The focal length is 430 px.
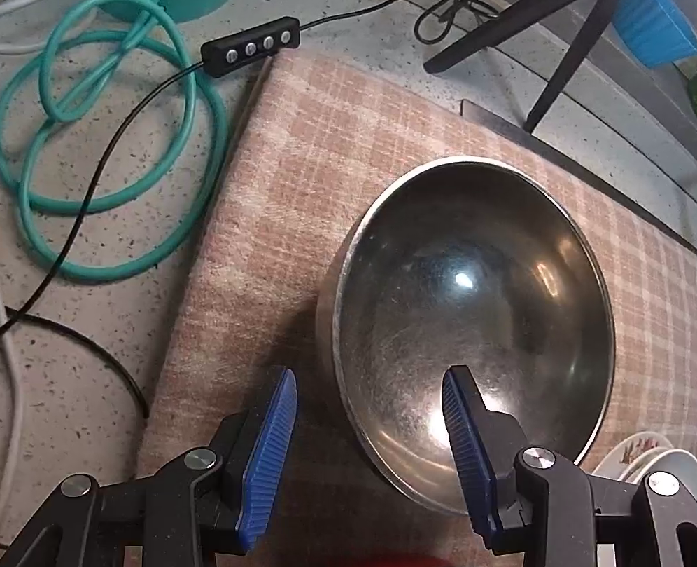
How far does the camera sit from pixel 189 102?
0.221 m

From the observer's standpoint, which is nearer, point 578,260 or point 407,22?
point 578,260

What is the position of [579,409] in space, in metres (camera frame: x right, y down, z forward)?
(0.109, 0.062, 0.178)

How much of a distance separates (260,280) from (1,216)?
0.510ft

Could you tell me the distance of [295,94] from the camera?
224 mm

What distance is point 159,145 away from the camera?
0.223 metres

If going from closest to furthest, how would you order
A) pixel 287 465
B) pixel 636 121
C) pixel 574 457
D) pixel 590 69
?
pixel 574 457 < pixel 287 465 < pixel 590 69 < pixel 636 121

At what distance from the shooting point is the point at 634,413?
28.5 cm

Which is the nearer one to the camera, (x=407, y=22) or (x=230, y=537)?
(x=230, y=537)

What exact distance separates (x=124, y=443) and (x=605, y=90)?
52.5 centimetres

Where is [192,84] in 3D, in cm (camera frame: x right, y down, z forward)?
(-9.2, -11.4, 21.9)

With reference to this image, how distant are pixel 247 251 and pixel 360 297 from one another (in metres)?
0.065

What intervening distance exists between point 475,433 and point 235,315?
0.130 m

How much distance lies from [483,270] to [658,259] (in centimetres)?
29.7

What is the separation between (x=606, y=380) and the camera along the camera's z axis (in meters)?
0.178

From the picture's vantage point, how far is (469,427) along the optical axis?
90mm

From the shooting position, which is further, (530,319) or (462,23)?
(462,23)

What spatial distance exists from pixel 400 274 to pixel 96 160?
0.180 metres

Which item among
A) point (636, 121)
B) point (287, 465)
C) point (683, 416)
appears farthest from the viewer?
point (636, 121)

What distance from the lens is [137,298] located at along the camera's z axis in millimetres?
203

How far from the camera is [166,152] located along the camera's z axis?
0.733 feet

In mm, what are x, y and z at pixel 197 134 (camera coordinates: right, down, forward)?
(-90, -87, 234)

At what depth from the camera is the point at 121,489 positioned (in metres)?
0.072
